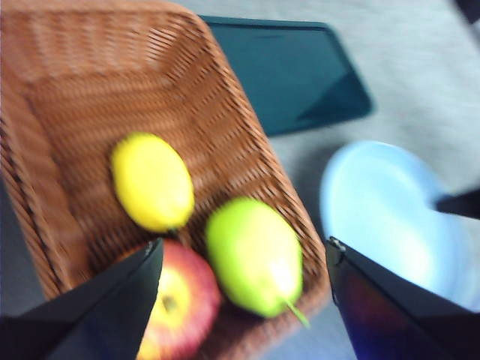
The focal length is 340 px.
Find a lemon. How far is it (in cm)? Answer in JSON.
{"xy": [153, 181], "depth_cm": 24.5}
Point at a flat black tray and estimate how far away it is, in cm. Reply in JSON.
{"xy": [284, 70], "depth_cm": 44.0}
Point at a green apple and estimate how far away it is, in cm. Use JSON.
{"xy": [255, 255], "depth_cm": 23.8}
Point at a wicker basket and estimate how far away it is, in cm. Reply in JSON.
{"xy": [97, 89], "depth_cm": 30.8}
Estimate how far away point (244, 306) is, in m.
0.246
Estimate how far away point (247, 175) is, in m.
0.314
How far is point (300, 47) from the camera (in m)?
0.474
